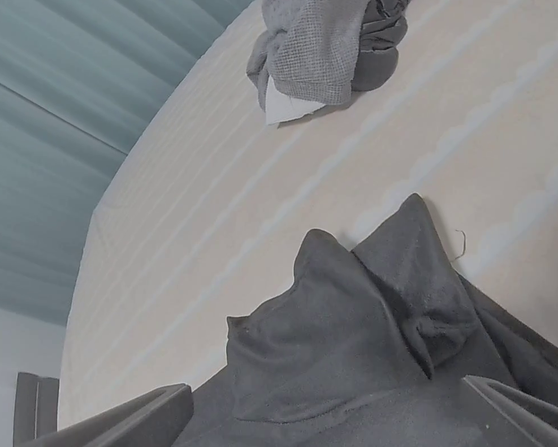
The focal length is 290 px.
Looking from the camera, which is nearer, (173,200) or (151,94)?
(173,200)

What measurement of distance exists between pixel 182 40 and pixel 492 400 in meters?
1.566

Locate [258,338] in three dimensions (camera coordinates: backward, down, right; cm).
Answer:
(-24.2, 9.8, -1.9)

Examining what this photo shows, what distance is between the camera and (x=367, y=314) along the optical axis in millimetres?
179

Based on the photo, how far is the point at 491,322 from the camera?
12.4cm

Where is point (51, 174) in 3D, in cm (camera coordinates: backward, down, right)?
(-140.9, -27.7, -125.5)

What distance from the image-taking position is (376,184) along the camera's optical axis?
0.224 metres

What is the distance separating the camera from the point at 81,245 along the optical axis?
1765mm

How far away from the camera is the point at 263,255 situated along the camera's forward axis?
28.6cm

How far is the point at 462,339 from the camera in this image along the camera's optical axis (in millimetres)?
125

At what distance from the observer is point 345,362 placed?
6.81 inches

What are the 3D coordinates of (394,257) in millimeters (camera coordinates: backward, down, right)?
(-180, 22, 75)

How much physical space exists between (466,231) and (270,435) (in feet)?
0.675

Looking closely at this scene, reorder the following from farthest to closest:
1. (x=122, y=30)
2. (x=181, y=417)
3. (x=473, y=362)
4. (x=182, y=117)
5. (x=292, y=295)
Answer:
(x=122, y=30), (x=182, y=117), (x=292, y=295), (x=473, y=362), (x=181, y=417)

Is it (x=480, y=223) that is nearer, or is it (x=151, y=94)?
(x=480, y=223)

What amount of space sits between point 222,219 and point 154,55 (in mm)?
1270

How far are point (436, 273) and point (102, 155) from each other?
67.04 inches

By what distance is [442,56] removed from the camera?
0.227m

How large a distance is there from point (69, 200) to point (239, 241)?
170.1cm

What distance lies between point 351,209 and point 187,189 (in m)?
0.347

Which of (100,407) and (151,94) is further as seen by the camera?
(151,94)

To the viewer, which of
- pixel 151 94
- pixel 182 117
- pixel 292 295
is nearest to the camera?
pixel 292 295

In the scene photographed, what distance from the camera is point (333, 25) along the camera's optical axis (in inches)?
9.95
